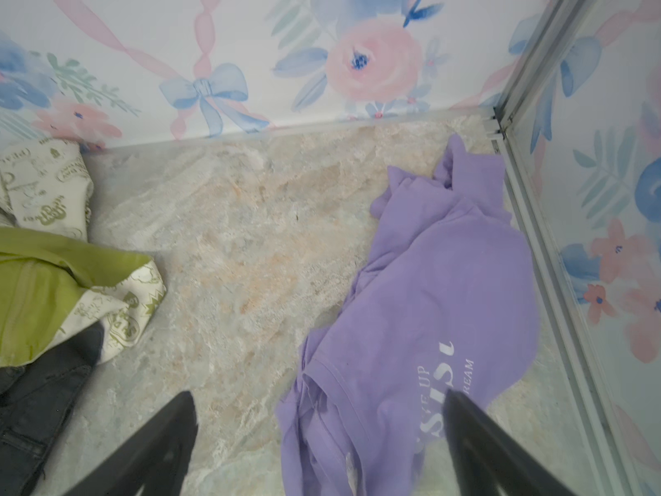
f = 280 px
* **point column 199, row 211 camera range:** 444 millimetres.
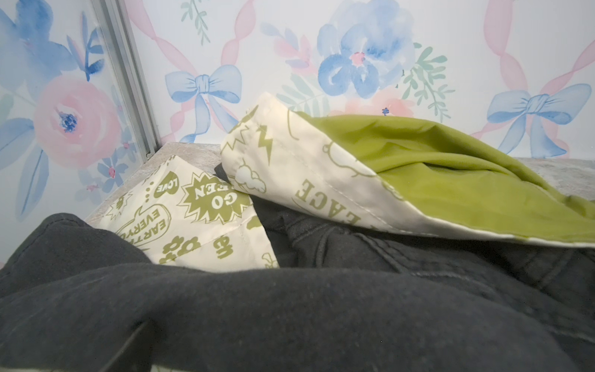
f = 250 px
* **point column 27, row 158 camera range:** 271 millimetres.
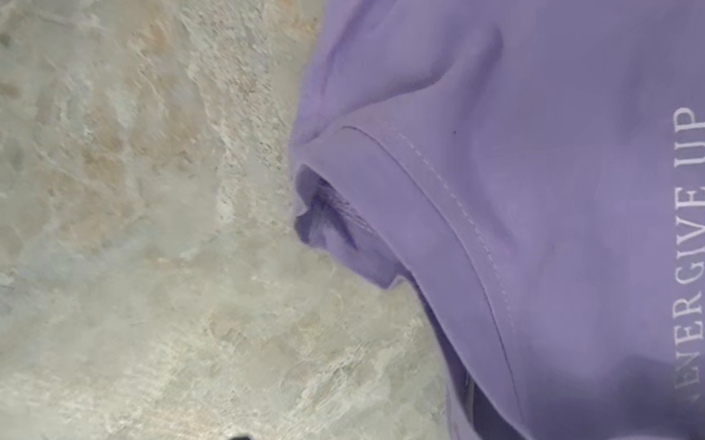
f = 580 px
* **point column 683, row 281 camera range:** 189 millimetres.
